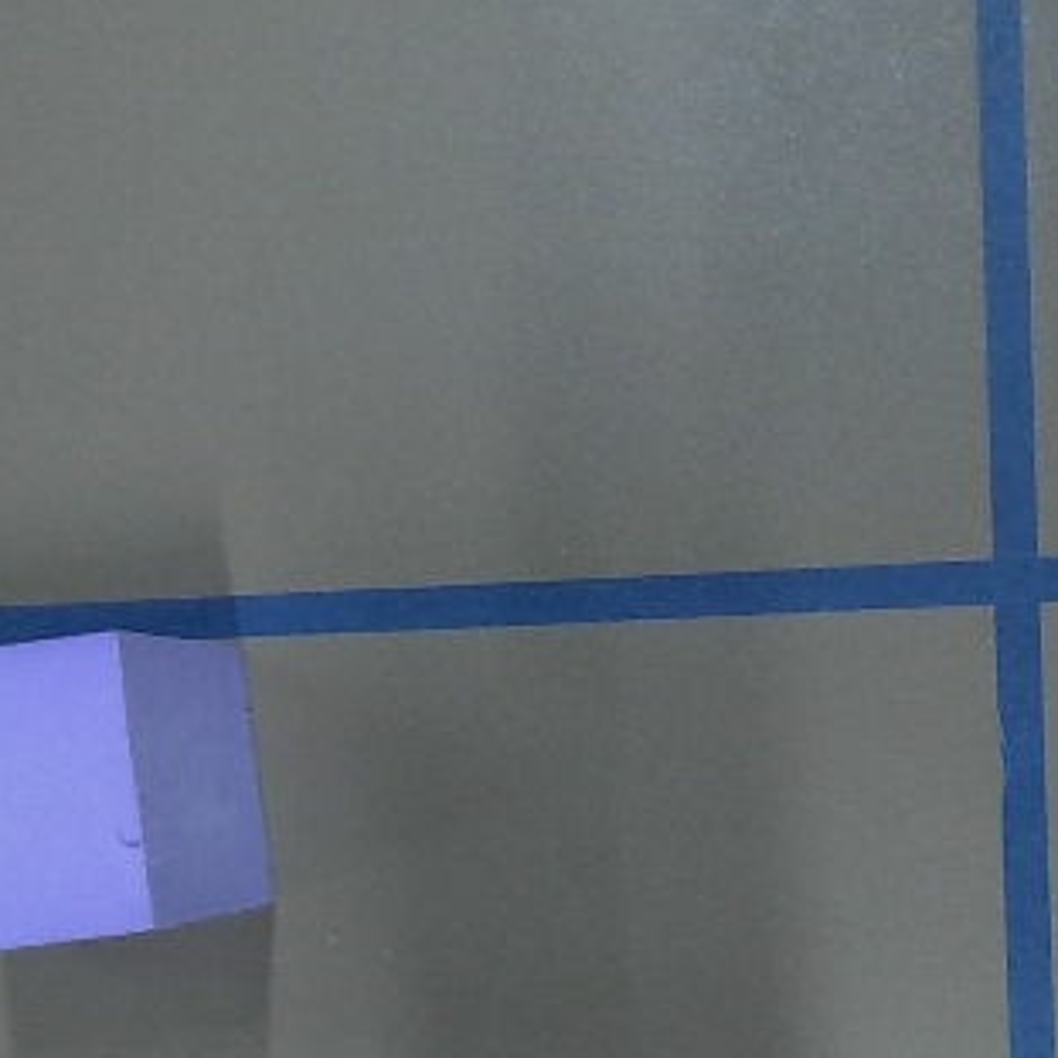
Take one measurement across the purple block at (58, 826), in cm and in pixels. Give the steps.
Actual size ≈ 5.9 cm
Edges: (35, 645), (73, 938)
Apparent size = sqrt((73 - 35)^2 + (938 - 645)^2) = 295 px
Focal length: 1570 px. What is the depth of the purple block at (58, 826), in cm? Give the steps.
Depth = focal length * actual size / apparent size = 1570 * 5.9 / 295 = 31.4 cm
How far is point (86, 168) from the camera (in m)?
0.38
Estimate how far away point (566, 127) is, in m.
0.36
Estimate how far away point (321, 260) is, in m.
0.37
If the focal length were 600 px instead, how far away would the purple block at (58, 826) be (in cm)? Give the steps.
Depth = focal length * actual size / apparent size = 600 * 5.9 / 295 = 12.0 cm
